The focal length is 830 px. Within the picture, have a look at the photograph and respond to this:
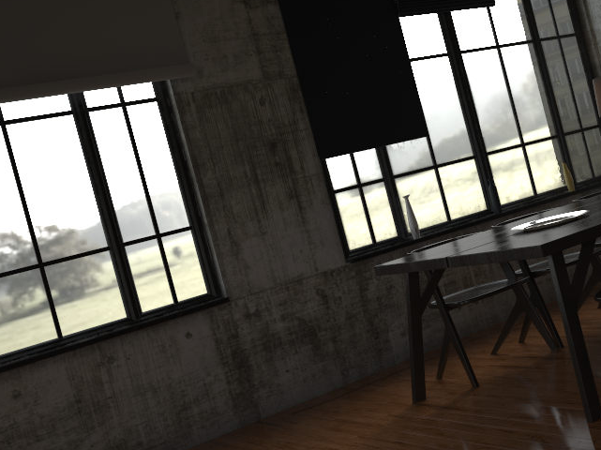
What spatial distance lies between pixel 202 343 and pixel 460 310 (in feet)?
8.40

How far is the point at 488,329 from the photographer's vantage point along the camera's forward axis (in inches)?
302

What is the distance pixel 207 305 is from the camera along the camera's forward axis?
6.40m

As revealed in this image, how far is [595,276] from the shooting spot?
6.77 m

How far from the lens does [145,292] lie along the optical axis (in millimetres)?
6339

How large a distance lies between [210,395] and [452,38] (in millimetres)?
4149

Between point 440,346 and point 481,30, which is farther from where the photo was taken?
point 481,30

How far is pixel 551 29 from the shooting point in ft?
28.9

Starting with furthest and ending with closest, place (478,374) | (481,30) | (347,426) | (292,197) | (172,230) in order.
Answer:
1. (481,30)
2. (292,197)
3. (172,230)
4. (478,374)
5. (347,426)

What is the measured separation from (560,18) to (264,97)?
3.89 metres

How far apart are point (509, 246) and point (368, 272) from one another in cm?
256

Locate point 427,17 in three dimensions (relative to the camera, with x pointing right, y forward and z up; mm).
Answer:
(1225, 7980, 2010)

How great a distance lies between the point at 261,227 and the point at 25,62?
214cm

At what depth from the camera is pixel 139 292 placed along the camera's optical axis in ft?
20.7

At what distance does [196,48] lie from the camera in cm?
666

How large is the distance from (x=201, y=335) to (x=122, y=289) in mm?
686

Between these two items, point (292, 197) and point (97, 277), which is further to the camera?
point (292, 197)

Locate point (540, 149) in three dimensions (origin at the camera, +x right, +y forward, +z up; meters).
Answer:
(2.50, 8.52, 0.79)

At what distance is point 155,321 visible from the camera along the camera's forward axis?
20.3ft

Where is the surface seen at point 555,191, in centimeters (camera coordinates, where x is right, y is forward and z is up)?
(266, 853, 35)

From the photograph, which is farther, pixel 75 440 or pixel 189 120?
pixel 189 120

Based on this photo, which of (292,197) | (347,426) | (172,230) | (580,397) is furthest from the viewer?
(292,197)

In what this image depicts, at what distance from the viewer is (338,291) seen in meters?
7.03
